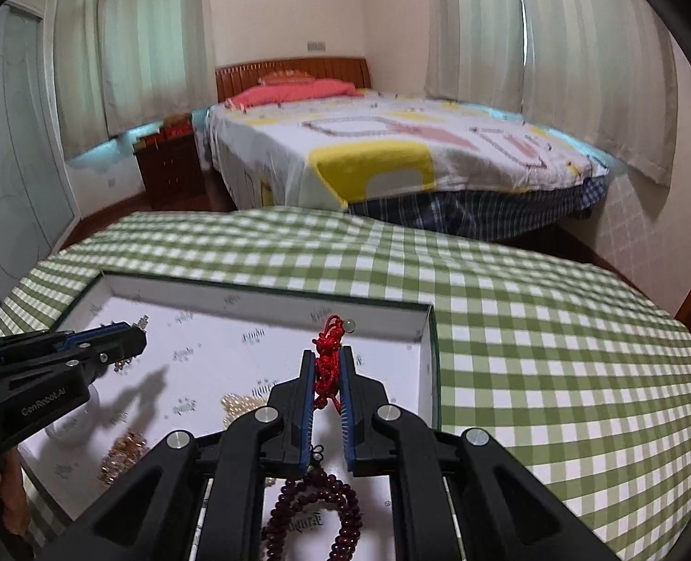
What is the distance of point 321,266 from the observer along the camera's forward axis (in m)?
0.262

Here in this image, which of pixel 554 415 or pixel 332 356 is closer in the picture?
pixel 332 356

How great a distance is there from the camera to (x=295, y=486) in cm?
11.6

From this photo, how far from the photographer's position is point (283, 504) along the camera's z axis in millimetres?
106

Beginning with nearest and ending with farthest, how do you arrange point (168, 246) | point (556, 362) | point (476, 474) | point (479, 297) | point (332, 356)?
point (476, 474)
point (332, 356)
point (556, 362)
point (479, 297)
point (168, 246)

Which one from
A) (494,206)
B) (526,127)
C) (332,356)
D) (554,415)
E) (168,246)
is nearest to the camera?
(332,356)

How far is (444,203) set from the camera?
48.5cm

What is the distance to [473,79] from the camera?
1268mm

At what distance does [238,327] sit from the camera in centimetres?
21.5

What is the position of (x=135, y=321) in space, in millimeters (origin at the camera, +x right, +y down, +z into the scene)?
(-198, 38, 217)

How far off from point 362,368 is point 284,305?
0.237 ft

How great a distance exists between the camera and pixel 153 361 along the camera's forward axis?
0.184 meters

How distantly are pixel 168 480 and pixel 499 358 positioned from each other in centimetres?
21.5

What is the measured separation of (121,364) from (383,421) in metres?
0.226

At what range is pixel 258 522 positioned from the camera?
4.1cm

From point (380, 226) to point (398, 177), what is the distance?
0.345 ft

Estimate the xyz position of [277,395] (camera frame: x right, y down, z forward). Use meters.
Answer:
(-0.022, 0.037, 0.085)

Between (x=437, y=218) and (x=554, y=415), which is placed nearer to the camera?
(x=554, y=415)

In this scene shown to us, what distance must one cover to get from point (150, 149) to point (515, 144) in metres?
2.049

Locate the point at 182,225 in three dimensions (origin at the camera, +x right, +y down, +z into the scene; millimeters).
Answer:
(-230, -80, 356)

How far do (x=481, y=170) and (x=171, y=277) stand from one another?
0.567 meters

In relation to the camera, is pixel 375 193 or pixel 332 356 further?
pixel 375 193

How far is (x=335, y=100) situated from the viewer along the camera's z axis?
1410 millimetres
